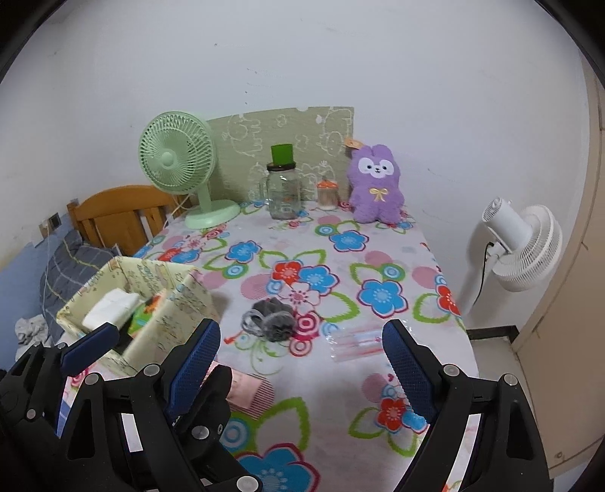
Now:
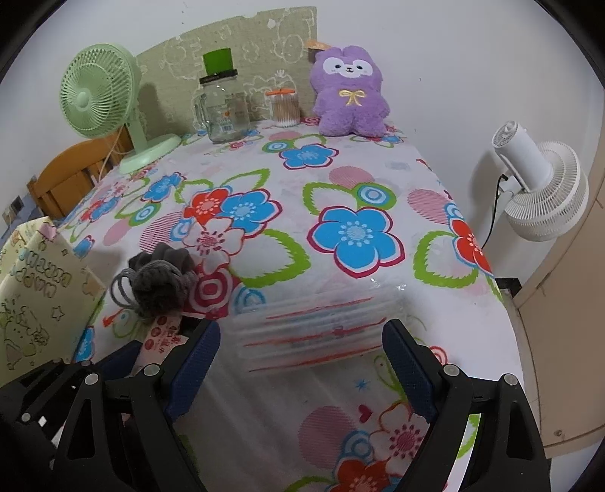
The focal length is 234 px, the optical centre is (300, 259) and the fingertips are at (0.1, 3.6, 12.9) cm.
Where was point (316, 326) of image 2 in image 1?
[367, 337]
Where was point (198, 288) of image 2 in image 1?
[298, 322]
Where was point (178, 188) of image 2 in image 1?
[258, 255]
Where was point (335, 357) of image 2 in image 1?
[376, 351]
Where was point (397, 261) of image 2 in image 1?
[404, 310]
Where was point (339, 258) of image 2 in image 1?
[374, 309]
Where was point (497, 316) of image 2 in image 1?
[459, 337]
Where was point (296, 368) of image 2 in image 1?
[358, 355]
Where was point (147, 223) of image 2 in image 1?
[241, 278]
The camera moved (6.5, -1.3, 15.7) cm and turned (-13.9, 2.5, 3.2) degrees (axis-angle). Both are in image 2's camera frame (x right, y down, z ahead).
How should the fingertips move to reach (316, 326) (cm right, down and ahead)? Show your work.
Match in image 1: (367, 337)
Lens distortion: too large to triangulate
Estimated depth ≈ 14.1 cm
Right of the camera ≈ 1.0 cm
Down from the camera ≈ 4.2 cm
Offset = (right, down, depth) − fingertips = (1.0, 4.2, 14.1) − (0.1, 3.6, 12.9) = (0.9, 0.6, 1.2) cm
Between the fingers? maybe
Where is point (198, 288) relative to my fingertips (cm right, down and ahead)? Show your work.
Match in image 1: (298, 322)
Lens distortion: too large to triangulate
Estimated depth ≈ 16.7 cm
Right of the camera ≈ -7.9 cm
Down from the camera ≈ 2.2 cm
Offset = (right, down, depth) − fingertips = (-7.9, 2.2, 16.7) − (0.1, 3.6, 12.9) = (-8.0, -1.4, 3.8) cm
Between the fingers? no
